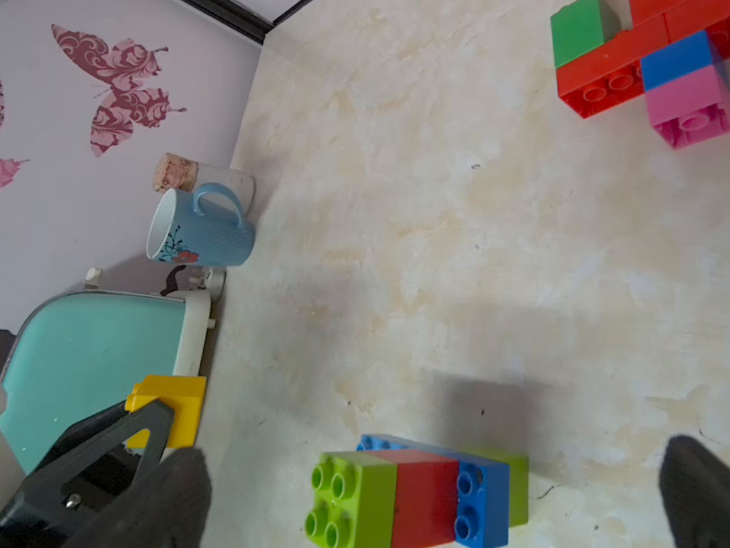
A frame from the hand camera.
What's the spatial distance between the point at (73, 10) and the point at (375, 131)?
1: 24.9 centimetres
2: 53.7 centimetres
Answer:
2: 53.7 centimetres
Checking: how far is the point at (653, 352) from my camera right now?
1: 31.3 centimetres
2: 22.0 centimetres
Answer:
2: 22.0 centimetres
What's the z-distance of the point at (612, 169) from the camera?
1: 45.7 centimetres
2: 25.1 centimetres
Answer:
2: 25.1 centimetres
